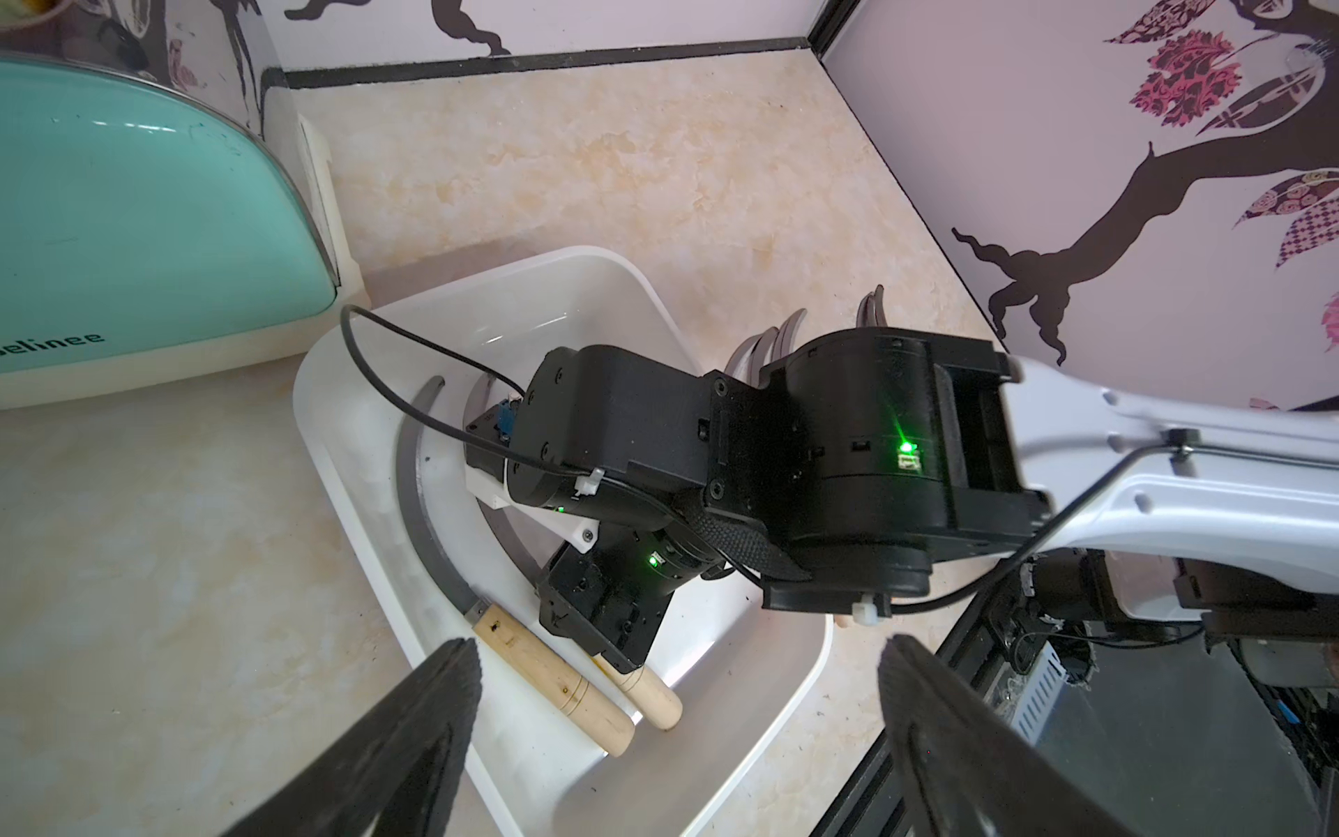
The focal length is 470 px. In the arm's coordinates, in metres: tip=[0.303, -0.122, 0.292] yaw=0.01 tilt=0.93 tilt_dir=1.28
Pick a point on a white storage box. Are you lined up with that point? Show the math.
White storage box: at (580, 254)
Where the gripper would land if lowered vertically: (531, 629)
Gap right in the picture ≈ 0.003 m
Gap up in the picture ≈ 0.251 m
Picture right, in the arm's axes = (cos(yaw), sin(yaw)) = (cos(0.01), sin(0.01)) = (1.000, 0.010)
Picture up, in the arm's axes = (-sin(yaw), cos(yaw)) = (-0.010, 1.000)
Move = gap right · picture right + gap up · picture up = 0.003 · (1.000, 0.010) + 0.251 · (-0.010, 1.000) = (0.000, 0.251) m
Target = tip + move = (0.303, -0.122) + (0.000, 0.251) = (0.303, 0.129) m
Distance to move = √(0.000² + 0.251²) = 0.251 m
Lined up (within 0.02 m)? 0.251 ≥ 0.02, so no
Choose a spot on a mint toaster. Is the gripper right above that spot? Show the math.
Mint toaster: at (145, 238)
Where the gripper would land if lowered vertically: (531, 629)
Gap right in the picture ≈ -0.199 m
Gap up in the picture ≈ 0.157 m
Picture right, in the arm's axes = (cos(yaw), sin(yaw)) = (cos(0.01), sin(0.01)) = (1.000, 0.010)
Picture up, in the arm's axes = (-sin(yaw), cos(yaw)) = (-0.010, 1.000)
Move = gap right · picture right + gap up · picture up = -0.199 · (1.000, 0.010) + 0.157 · (-0.010, 1.000) = (-0.201, 0.155) m
Target = tip + move = (0.303, -0.122) + (-0.201, 0.155) = (0.102, 0.033) m
Distance to move = √((-0.201)² + 0.155²) = 0.254 m
Lined up (within 0.02 m)? 0.254 ≥ 0.02, so no
